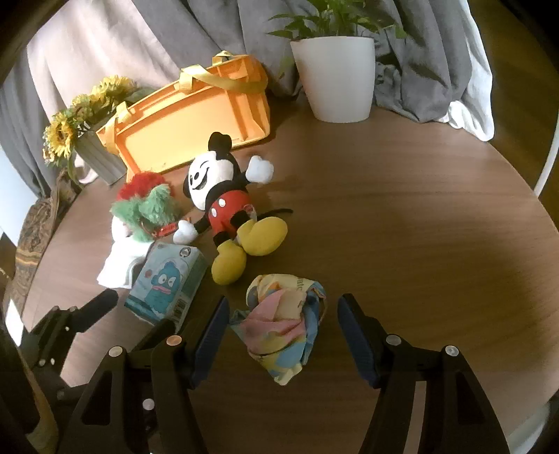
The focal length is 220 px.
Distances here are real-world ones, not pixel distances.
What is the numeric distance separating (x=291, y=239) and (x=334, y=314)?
0.074m

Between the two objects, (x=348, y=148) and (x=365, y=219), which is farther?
(x=348, y=148)

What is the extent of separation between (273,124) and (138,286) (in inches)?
13.36

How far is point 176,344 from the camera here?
6.9cm

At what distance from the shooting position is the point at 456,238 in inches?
5.73

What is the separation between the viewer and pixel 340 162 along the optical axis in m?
0.239

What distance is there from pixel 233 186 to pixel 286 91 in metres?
0.368

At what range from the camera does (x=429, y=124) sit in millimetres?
282

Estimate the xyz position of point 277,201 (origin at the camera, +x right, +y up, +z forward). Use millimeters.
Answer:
(-6, 39, 215)

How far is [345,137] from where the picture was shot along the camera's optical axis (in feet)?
0.914

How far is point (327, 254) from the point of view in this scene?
16.6 cm

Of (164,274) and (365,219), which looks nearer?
(164,274)

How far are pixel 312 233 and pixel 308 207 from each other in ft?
0.102

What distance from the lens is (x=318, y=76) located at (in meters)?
0.251

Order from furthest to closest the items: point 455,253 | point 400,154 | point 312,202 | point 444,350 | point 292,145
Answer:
point 292,145 > point 400,154 > point 312,202 > point 455,253 > point 444,350

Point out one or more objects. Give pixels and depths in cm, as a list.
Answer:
- desk (401, 216): 17.3 cm

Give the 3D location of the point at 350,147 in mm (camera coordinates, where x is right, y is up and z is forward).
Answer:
(90, 124, 258)

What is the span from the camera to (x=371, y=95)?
10.89 inches
